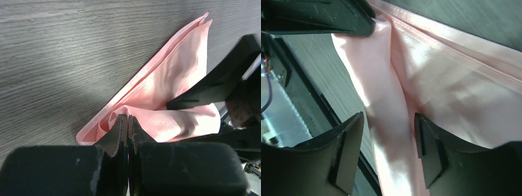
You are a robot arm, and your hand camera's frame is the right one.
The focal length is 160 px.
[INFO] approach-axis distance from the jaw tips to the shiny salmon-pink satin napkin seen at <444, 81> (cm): 0.8
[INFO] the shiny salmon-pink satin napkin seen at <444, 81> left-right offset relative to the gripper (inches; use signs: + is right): 1.7
